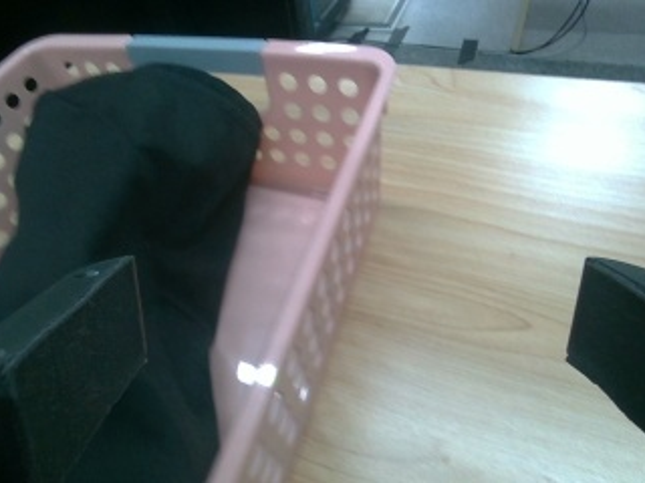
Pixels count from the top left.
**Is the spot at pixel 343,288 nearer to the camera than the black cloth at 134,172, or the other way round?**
black cloth at 134,172

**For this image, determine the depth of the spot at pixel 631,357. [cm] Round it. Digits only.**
7

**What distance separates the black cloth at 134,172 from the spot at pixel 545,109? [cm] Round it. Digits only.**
24

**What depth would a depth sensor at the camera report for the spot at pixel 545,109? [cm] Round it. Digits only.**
27

